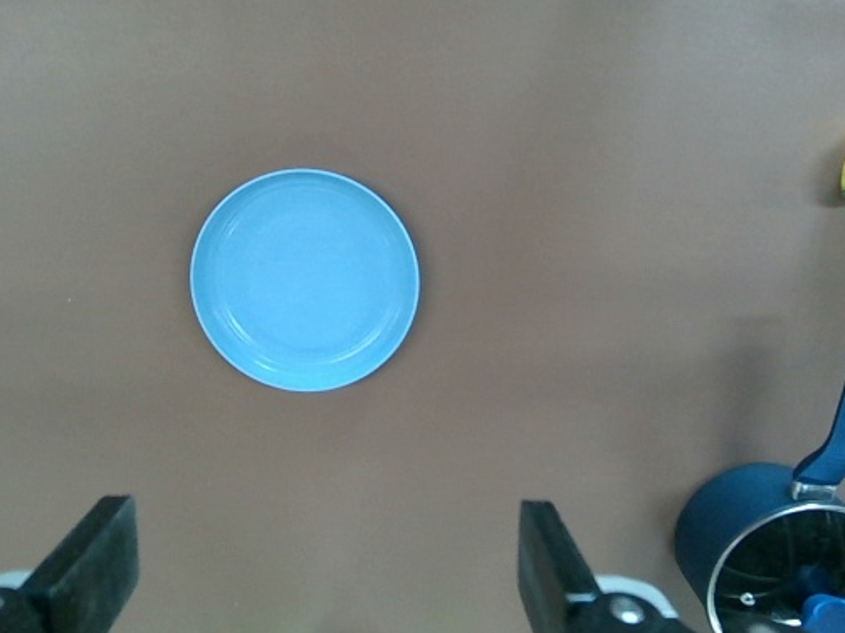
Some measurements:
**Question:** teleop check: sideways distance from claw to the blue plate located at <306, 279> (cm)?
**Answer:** 4.8 cm to the left or so.

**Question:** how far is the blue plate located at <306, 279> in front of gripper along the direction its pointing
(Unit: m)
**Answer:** It's 0.424 m.

